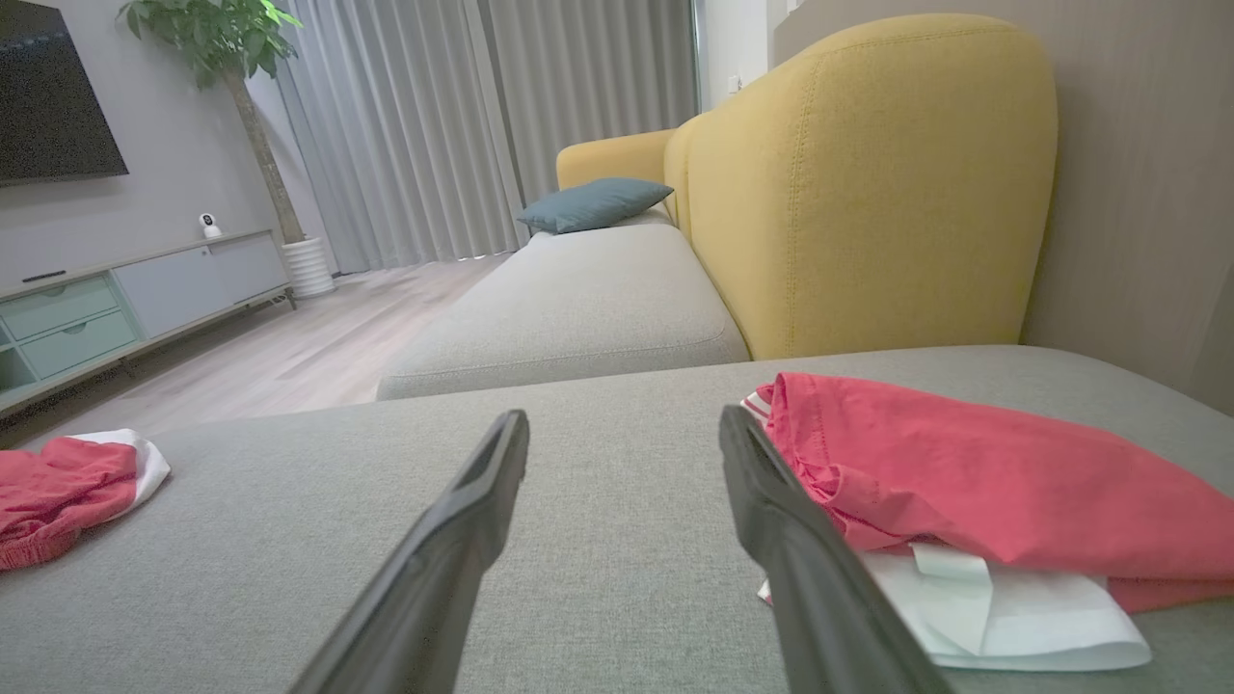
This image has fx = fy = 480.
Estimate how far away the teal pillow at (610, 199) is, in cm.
182.6
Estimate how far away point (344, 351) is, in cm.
197.4
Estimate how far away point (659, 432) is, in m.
0.351
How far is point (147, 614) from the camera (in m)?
0.260
